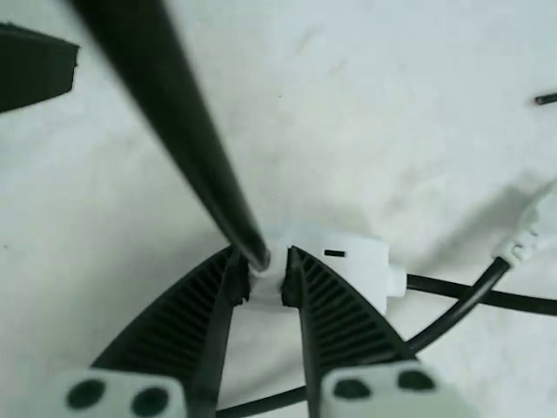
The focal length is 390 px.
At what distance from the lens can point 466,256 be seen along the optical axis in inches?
5.96

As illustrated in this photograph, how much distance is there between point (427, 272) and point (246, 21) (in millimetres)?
124

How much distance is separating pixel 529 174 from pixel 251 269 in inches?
4.55

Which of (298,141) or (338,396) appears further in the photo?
(298,141)

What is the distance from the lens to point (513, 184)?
15.5 centimetres

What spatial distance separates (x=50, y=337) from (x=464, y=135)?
0.578 feet

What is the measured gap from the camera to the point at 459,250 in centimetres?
15.2

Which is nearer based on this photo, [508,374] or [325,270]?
[325,270]

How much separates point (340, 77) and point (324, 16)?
2.6cm

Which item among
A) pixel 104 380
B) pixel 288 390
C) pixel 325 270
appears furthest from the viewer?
pixel 288 390

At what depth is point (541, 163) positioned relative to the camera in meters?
0.16

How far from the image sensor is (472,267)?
0.15m

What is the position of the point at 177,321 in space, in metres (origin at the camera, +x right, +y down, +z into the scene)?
(-0.027, 0.027, 0.096)

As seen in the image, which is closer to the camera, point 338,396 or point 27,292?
point 338,396

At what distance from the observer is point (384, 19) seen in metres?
0.16

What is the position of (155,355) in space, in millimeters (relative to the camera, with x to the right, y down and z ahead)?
(-29, 32, 86)

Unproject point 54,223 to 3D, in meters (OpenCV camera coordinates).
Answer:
(-0.089, 0.005, 0.150)

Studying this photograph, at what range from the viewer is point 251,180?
154 mm

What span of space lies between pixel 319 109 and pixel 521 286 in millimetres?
103

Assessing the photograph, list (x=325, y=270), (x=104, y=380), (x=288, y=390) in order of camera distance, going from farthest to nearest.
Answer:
1. (x=288, y=390)
2. (x=325, y=270)
3. (x=104, y=380)

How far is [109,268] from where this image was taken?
0.15m

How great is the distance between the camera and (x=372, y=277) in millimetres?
141
